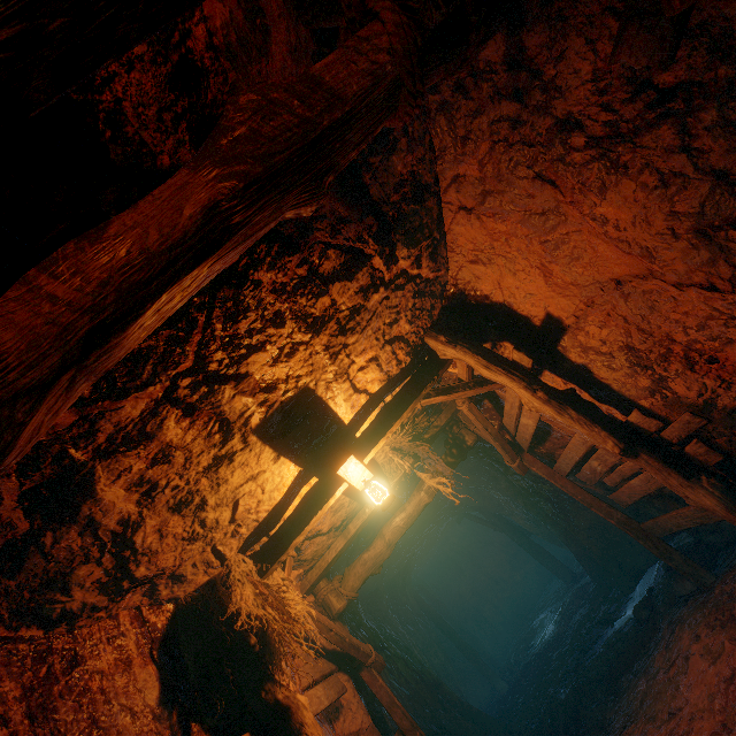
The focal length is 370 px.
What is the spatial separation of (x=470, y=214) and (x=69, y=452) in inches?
152

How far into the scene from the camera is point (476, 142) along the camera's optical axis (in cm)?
301

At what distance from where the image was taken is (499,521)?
1391 centimetres

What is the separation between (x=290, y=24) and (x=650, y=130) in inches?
83.9

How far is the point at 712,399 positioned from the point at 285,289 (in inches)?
148

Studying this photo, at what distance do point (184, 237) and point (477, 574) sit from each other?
20024 millimetres

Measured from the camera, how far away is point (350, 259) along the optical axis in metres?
3.11

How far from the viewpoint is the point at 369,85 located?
5.22 ft

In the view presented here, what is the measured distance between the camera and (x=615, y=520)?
5.56m

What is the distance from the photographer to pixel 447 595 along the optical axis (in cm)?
1767

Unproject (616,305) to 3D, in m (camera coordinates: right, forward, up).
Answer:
(2.29, 3.38, 0.58)

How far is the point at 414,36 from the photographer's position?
1.60 m

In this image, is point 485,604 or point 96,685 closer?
point 96,685

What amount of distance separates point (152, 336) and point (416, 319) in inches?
125

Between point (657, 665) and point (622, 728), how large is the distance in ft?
3.05

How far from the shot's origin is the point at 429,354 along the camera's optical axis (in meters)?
5.34

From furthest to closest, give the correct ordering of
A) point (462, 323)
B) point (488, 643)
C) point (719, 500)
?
point (488, 643) → point (462, 323) → point (719, 500)

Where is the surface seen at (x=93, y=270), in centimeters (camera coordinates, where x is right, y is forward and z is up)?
(-93, 125, 33)

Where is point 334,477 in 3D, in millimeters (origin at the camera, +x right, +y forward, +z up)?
(-431, 4676, -1395)

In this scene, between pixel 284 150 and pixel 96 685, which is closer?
pixel 284 150

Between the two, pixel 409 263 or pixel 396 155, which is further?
pixel 409 263

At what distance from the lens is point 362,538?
8.00 meters

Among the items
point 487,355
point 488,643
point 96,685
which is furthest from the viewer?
point 488,643
